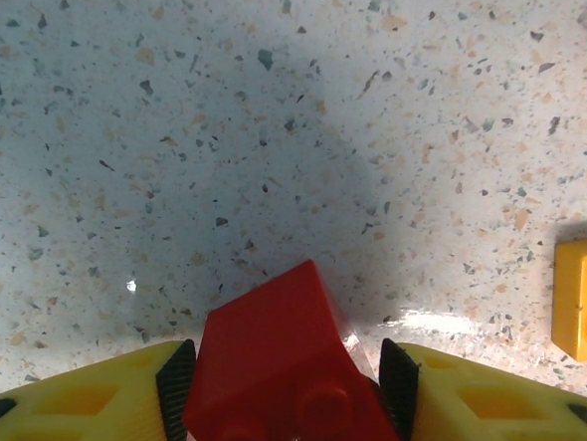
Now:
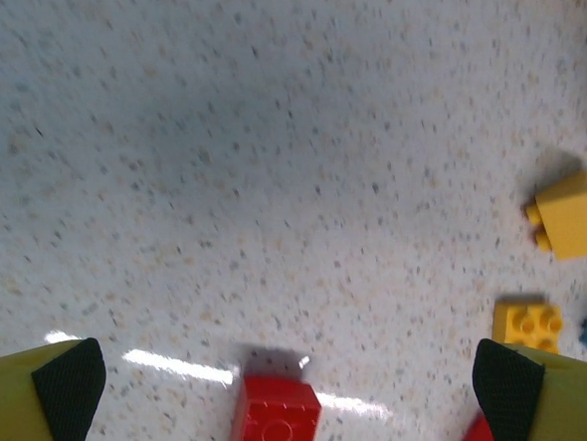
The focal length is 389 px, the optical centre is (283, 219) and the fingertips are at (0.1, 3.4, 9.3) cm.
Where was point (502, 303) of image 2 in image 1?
[571, 243]
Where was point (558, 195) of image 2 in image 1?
out of view
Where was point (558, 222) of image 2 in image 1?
out of view
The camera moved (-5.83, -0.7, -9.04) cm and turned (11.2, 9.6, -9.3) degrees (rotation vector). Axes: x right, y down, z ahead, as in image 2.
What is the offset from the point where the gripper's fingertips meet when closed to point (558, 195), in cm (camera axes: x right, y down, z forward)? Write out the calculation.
Same point in image 1: out of view, so can't triangulate
Depth by eye ≈ 18.4 cm
Right of the camera ≈ 13.2 cm
Down from the camera ≈ -1.1 cm
From the fingertips = (right, down, depth) - fingertips = (13.2, -1.1, 18.4) - (0.1, 3.4, 9.3) = (13.1, -4.5, 9.1) cm
Is that point where the fingertips would close? no
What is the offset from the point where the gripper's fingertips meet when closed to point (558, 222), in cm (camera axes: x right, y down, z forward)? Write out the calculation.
Same point in image 1: out of view, so can't triangulate
Depth by eye ≈ 18.3 cm
Right of the camera ≈ 13.1 cm
Down from the camera ≈ 0.1 cm
From the fingertips = (right, down, depth) - fingertips = (13.1, 0.1, 18.3) - (0.1, 3.4, 9.3) = (13.0, -3.3, 9.0) cm
Is that point where the fingertips would close? no
